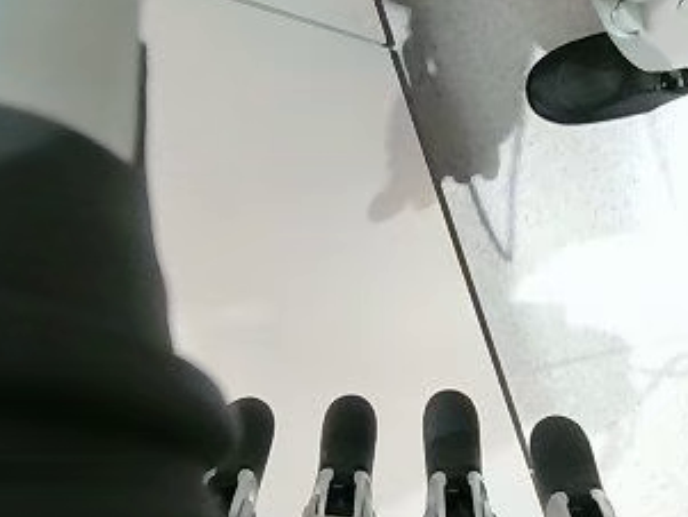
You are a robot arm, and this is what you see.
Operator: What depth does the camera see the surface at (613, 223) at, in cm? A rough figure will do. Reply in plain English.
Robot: Looking through the camera, the surface at (613, 223) is about 60 centimetres away.
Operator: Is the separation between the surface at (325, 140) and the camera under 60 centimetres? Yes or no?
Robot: Yes
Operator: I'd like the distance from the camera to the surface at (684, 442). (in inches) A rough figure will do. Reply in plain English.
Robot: The distance from the camera to the surface at (684, 442) is 24 inches.
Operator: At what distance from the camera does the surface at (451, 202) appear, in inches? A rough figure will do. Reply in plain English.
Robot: The surface at (451, 202) is at a depth of 26 inches.
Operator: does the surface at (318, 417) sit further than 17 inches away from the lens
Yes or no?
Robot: No
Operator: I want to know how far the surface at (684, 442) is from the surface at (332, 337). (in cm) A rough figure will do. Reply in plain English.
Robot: The distance of the surface at (684, 442) from the surface at (332, 337) is about 43 centimetres.
